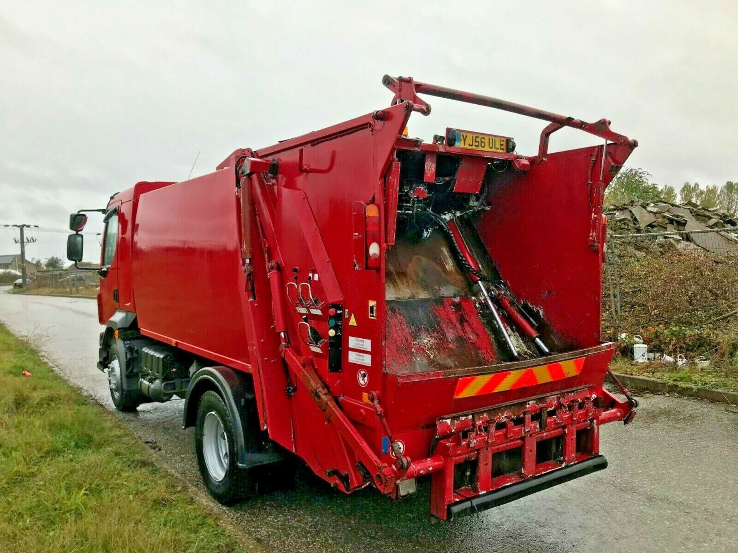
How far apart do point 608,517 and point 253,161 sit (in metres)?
3.34

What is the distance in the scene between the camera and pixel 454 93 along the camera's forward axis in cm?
323

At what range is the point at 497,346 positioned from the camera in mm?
4062

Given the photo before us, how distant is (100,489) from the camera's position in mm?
4184

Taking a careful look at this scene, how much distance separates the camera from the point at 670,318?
8.56 m

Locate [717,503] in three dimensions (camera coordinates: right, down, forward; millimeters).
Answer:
(2434, 1590, 4062)

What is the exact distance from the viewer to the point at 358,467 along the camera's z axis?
309 centimetres

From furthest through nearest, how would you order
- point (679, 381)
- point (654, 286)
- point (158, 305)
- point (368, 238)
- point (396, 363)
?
point (654, 286) → point (679, 381) → point (158, 305) → point (396, 363) → point (368, 238)

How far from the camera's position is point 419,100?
2.90 m

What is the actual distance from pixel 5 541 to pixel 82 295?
3364cm

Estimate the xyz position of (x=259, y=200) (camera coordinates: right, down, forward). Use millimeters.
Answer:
(-714, -498, 3791)

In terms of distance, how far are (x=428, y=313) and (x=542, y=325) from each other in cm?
89

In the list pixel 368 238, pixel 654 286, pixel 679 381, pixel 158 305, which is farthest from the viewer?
pixel 654 286

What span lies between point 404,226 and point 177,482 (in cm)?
262

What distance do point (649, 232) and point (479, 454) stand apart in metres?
10.8

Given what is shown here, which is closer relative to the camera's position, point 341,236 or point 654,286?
point 341,236

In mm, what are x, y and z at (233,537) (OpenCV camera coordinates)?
(-835, 1615, 3592)

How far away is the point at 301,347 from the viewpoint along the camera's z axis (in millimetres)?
3545

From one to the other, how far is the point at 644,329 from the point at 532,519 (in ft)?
18.6

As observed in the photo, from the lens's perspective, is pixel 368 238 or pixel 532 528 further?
pixel 532 528

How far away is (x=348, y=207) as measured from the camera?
3.09 m

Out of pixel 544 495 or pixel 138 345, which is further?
pixel 138 345

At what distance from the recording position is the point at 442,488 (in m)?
3.05
